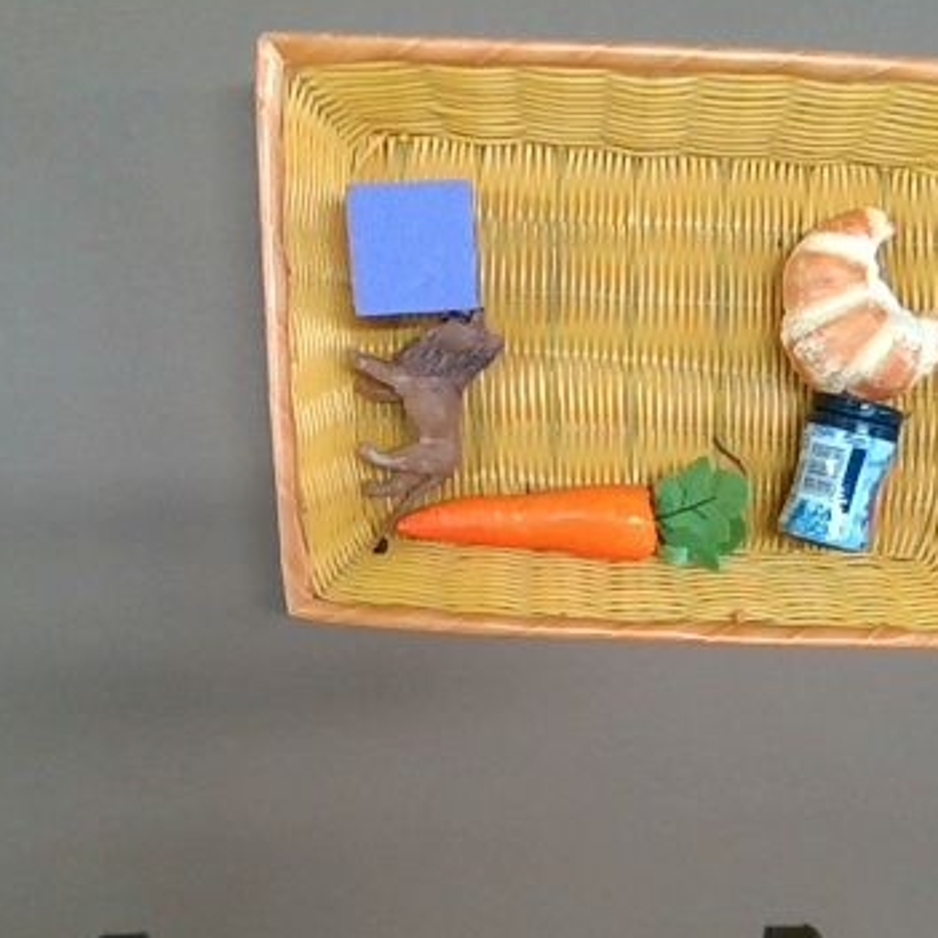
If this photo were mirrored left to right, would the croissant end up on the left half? Yes.
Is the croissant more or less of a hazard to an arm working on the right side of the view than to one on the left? More.
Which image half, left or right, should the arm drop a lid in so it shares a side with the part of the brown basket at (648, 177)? Right.
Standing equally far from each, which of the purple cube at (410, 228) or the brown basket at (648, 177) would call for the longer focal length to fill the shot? The purple cube.
